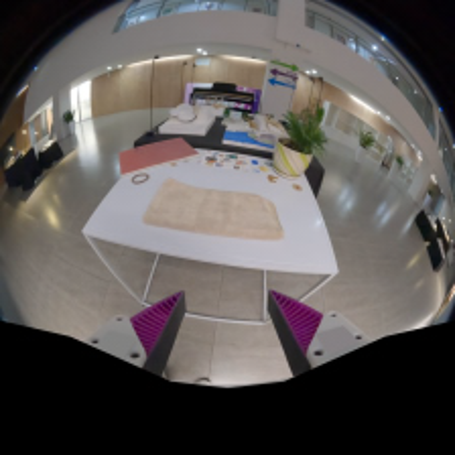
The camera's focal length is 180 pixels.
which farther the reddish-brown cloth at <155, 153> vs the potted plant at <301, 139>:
reddish-brown cloth
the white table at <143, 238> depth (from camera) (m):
0.447
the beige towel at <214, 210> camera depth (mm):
525
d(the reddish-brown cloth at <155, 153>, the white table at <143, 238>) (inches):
20.4
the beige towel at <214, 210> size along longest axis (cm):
39.1
